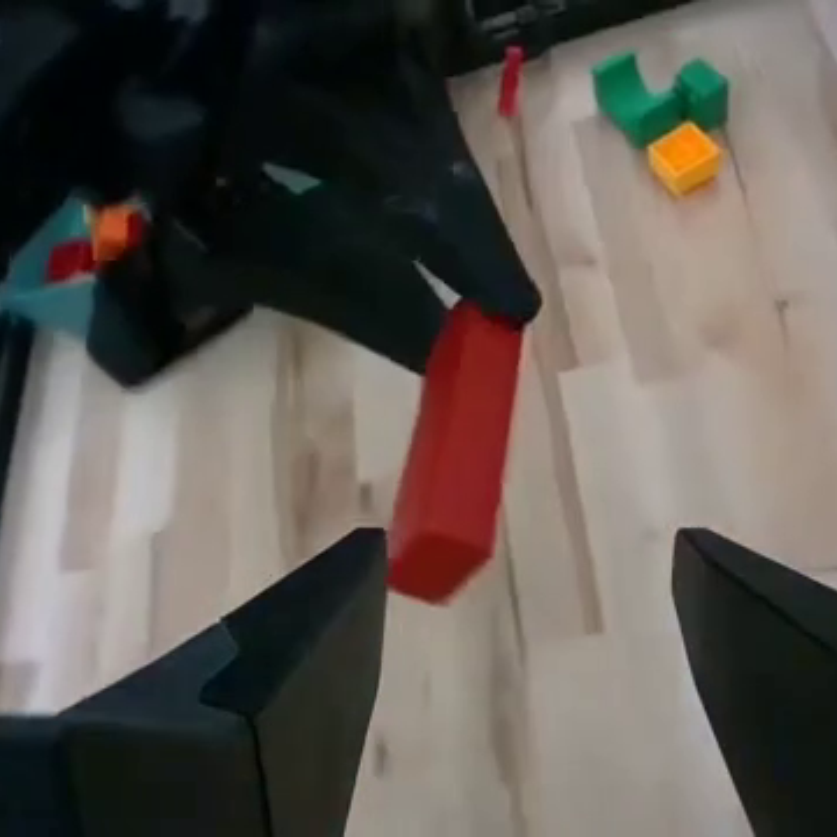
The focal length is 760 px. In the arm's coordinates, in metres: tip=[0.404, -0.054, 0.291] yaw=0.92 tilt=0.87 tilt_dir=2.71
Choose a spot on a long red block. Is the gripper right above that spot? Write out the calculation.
Long red block: at (445, 524)
Spot straight below the gripper: (645, 745)
Offset right in the image ≈ -0.018 m
Offset up in the image ≈ 0.012 m
Image right, in the arm's axes = (cos(yaw), sin(yaw)) = (cos(0.92), sin(0.92)) = (0.606, 0.796)
Image up, in the arm's axes = (-sin(yaw), cos(yaw)) = (-0.796, 0.606)
Move = offset right × image right + offset up × image up = -0.018 × (0.606, 0.796) + 0.012 × (-0.796, 0.606) = (-0.020, -0.007) m
Target = tip + move = (0.404, -0.054) + (-0.020, -0.007) = (0.384, -0.061) m
Length of the move = √((-0.020)² + (-0.007)²) = 0.021 m
Lined up (within 0.02 m)? 0.021 ≥ 0.02, so no
